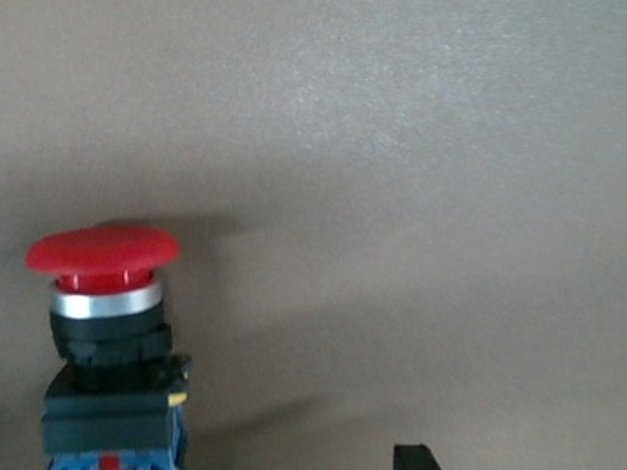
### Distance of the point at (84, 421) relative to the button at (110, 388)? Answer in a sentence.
Measured point to point, the button at (110, 388) and the point at (84, 421) are 1.1 cm apart.

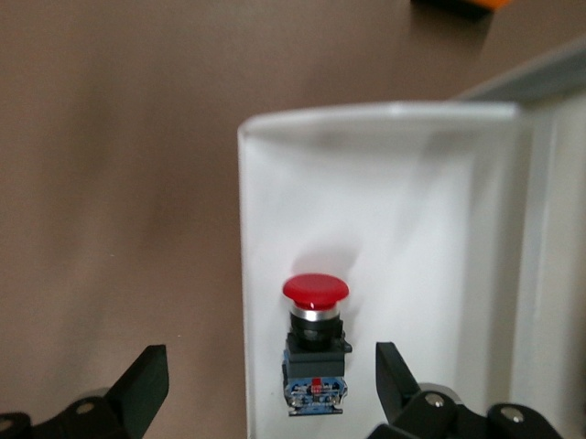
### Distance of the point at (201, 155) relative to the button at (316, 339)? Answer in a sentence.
Measured point to point, the button at (316, 339) and the point at (201, 155) are 22.1 cm apart.

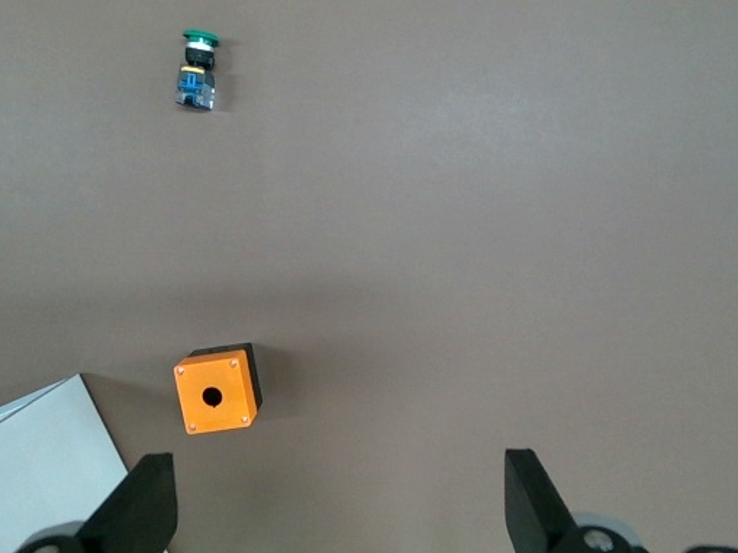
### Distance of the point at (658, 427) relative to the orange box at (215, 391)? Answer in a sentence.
Measured point to point, the orange box at (215, 391) and the point at (658, 427) are 52.1 cm apart.

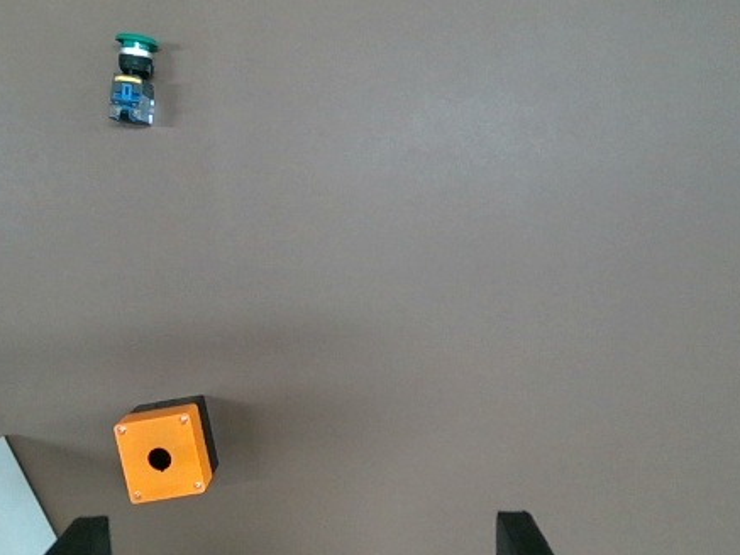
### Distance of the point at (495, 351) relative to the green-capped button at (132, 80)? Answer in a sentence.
Measured point to point, the green-capped button at (132, 80) and the point at (495, 351) are 43.0 cm apart.

